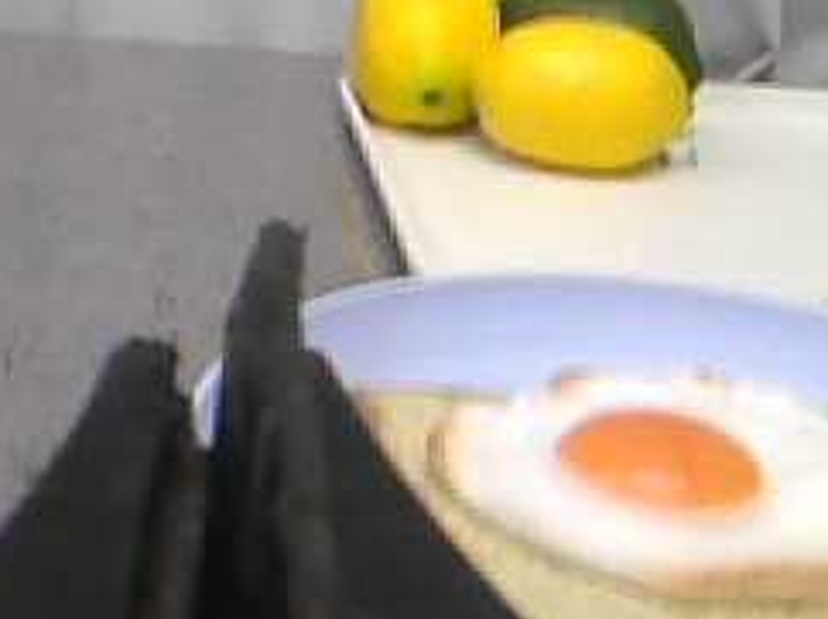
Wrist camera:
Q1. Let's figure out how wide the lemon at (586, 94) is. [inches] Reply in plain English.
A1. The true width of the lemon at (586, 94) is 3.1 inches.

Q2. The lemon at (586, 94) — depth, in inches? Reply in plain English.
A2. The estimated depth of the lemon at (586, 94) from the camera is 24.4 inches.

